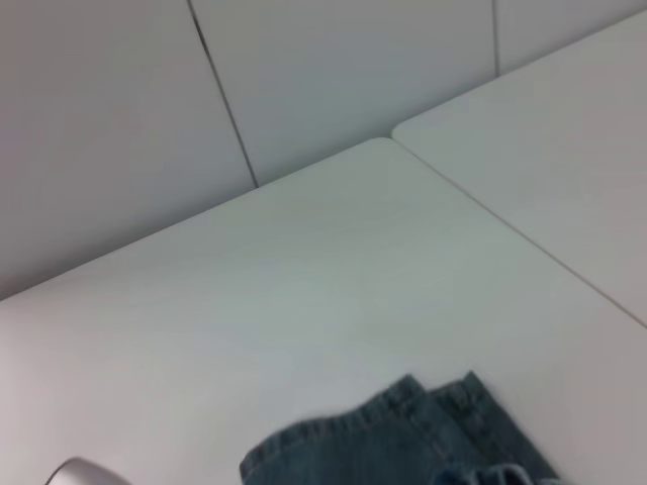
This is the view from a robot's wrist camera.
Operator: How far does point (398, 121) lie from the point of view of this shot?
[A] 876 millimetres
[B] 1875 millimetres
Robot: [A]
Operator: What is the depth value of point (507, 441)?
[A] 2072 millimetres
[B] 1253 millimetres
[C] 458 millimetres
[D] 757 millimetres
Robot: [C]
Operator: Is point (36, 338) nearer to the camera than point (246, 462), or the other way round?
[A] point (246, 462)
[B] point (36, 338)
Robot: [A]
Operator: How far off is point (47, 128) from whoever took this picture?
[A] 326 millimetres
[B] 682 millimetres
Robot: [B]
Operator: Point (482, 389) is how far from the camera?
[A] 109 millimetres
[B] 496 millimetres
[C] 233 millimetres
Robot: [B]
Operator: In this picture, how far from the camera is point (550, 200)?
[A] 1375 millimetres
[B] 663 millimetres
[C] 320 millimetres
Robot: [B]
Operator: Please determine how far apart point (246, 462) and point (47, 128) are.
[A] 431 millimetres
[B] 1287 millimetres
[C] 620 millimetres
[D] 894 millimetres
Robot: [A]
